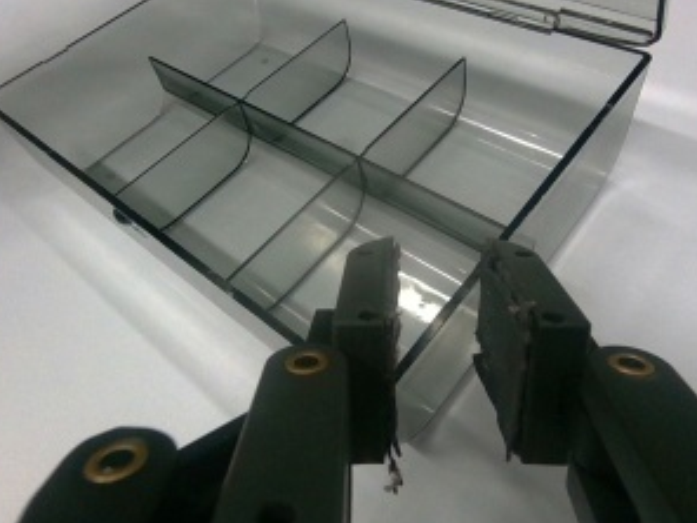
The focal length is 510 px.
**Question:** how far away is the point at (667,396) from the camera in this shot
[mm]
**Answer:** Roughly 59 mm.

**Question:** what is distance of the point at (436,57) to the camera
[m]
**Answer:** Roughly 0.191 m.

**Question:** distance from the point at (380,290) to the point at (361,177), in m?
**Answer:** Roughly 0.091 m.

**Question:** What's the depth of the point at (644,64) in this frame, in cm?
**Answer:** Roughly 13.2 cm.

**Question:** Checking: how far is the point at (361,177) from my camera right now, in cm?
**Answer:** Roughly 16.7 cm.

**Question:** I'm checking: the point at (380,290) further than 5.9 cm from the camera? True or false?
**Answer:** True.

